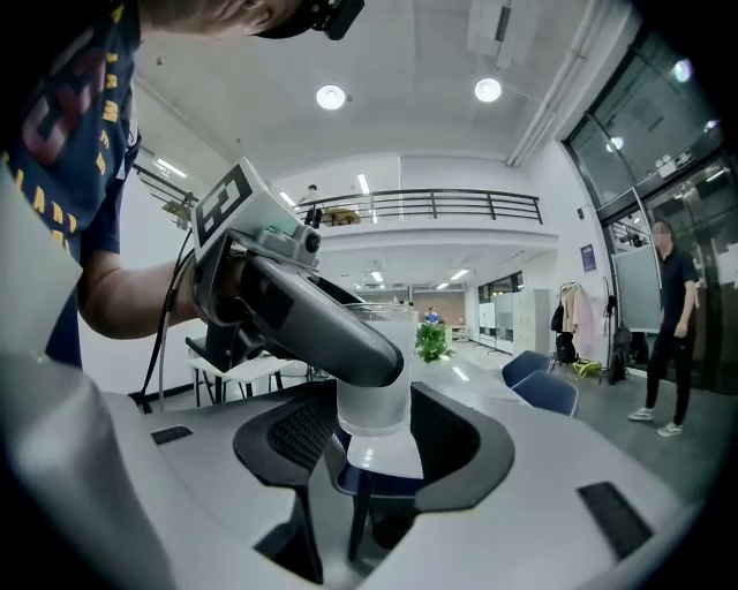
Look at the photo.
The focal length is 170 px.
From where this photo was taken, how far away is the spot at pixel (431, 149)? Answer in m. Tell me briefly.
In this image, the depth of the spot at pixel (431, 149) is roughly 3.334 meters.
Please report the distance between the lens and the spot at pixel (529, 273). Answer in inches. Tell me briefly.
The camera sees the spot at pixel (529, 273) at a depth of 141.8 inches.
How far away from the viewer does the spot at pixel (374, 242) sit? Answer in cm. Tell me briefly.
Seen from the camera, the spot at pixel (374, 242) lies at a depth of 318.4 centimeters.
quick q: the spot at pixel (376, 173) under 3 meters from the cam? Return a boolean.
False
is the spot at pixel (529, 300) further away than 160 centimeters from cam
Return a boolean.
True
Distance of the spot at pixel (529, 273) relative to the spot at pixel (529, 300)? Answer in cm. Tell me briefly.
Straight-line distance, the spot at pixel (529, 300) to the spot at pixel (529, 273): 94.0 centimeters.
